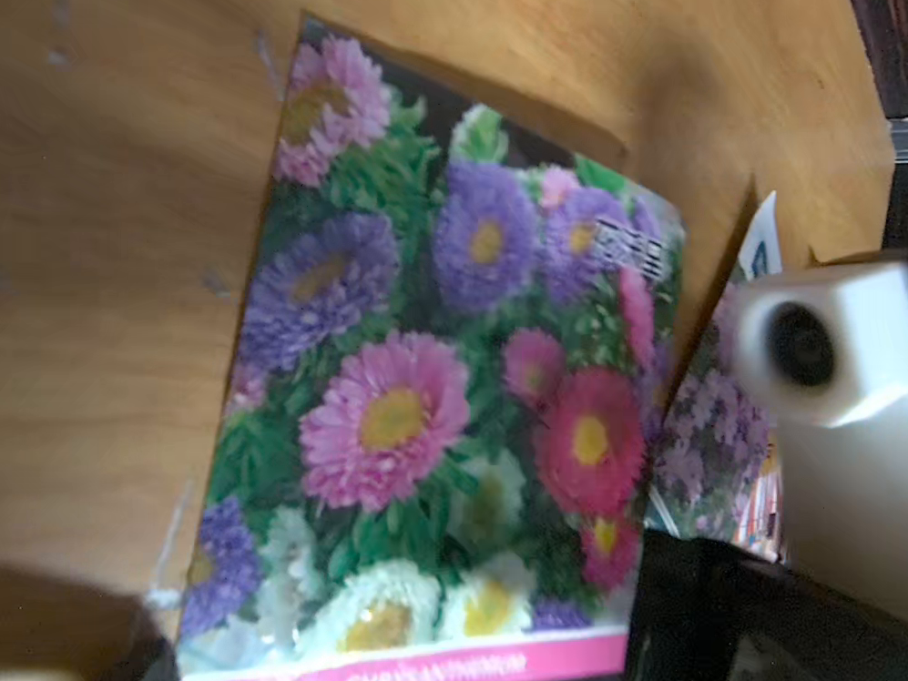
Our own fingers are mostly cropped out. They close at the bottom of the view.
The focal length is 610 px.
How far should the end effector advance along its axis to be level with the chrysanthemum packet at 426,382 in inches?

1.9 inches.

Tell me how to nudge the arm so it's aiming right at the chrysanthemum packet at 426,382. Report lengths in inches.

Left: 0.1 inches / up: 0.7 inches.

